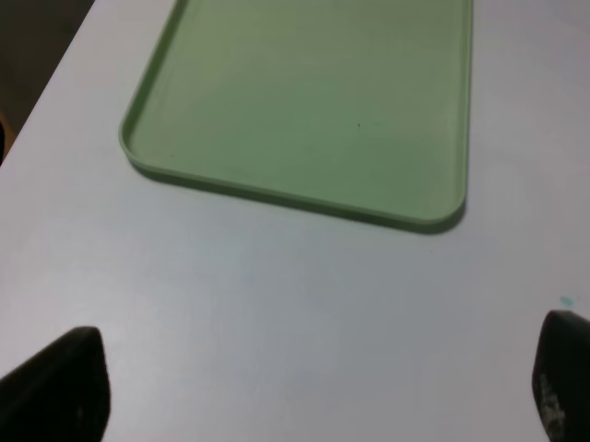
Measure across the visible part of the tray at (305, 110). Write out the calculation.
Physical span ≈ 27.4 cm
Edges: (131, 105), (467, 116)
Span in pixels = sqrt((467 - 131)^2 + (116 - 105)^2) = 336 px
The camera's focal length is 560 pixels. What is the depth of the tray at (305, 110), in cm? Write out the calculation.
Depth = focal length * physical span / span in pixels = 560 * 27.4 / 336 = 45.7 cm
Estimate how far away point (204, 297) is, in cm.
37.3
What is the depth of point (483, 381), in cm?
35.9
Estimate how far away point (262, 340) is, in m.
0.361
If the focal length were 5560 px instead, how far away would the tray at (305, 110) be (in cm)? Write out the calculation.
Depth = focal length * physical span / span in pixels = 5560 * 27.4 / 336 = 453.4 cm
